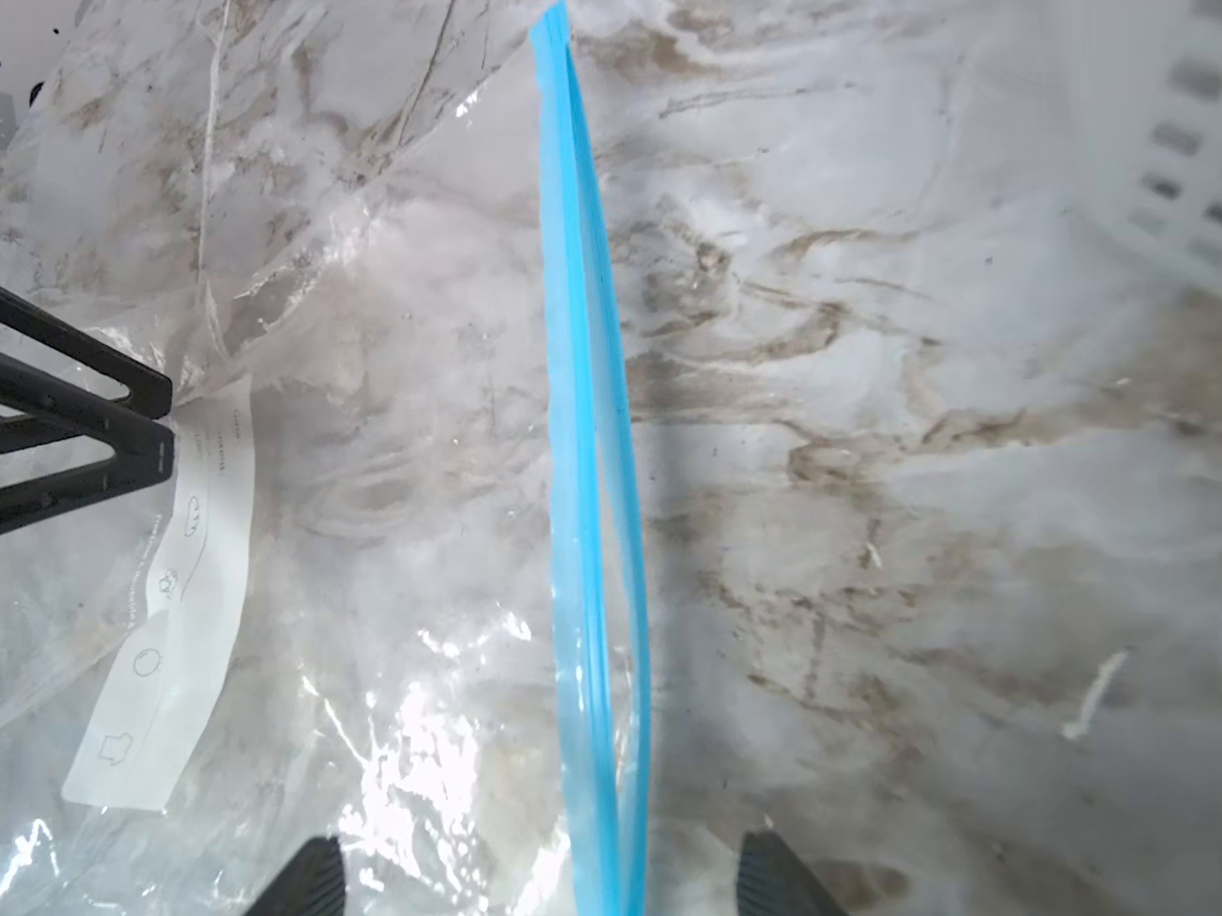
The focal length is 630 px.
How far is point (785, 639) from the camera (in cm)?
14.3
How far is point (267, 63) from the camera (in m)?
0.301
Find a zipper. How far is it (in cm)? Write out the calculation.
Location: (592, 496)
Edge pixels: (553, 541), (642, 536)
Span in pixels = √((642 - 553)² + (541 - 536)²) = 89 px
Actual span ≈ 2.4 cm
Distance = focal length × actual span / span in pixels = 630 × 2.4 / 89 = 17.0 cm
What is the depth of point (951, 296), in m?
0.144
